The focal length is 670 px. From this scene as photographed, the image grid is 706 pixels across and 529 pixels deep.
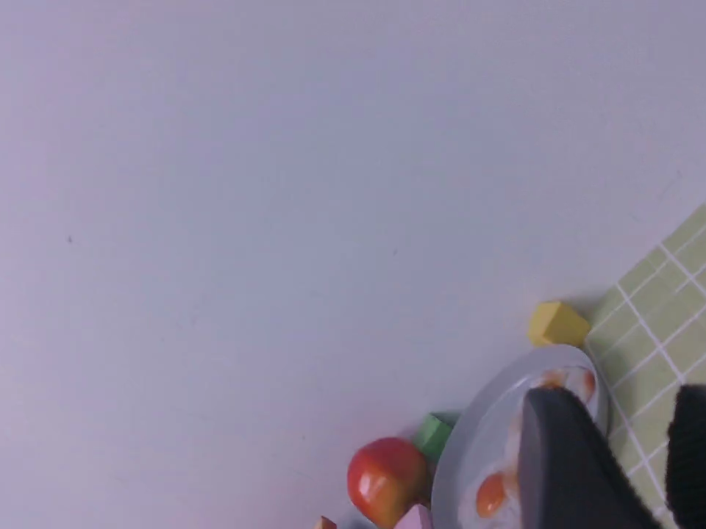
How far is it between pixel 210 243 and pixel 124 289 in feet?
0.301

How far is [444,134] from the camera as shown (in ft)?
1.819

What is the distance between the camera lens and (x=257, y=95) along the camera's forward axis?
547 mm

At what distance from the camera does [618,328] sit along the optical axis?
53.3 cm

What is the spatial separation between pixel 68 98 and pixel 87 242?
0.125 meters

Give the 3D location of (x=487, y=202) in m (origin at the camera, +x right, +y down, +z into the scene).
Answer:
(0.115, -0.053, 0.574)

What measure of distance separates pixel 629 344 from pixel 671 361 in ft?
0.169

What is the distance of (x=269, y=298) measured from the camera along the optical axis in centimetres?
61.4

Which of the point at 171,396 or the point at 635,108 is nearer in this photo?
the point at 635,108

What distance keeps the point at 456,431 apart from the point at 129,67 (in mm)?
419

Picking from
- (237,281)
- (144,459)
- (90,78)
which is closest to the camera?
(90,78)

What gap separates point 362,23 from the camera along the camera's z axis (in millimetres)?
524

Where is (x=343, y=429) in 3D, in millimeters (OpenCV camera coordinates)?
(-10, 166, 667)

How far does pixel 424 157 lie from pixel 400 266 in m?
0.101

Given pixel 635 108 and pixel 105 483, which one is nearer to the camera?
pixel 635 108

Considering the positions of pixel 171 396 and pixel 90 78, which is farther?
pixel 171 396

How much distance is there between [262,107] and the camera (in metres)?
0.552

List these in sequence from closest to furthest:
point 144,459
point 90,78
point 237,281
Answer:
point 90,78, point 237,281, point 144,459

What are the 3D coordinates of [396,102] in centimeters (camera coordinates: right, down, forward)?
(3.6, -13.2, 54.7)

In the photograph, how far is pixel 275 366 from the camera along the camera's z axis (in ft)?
2.099

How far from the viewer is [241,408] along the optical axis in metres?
0.657

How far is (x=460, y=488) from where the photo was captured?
0.572 m

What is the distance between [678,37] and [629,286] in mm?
197
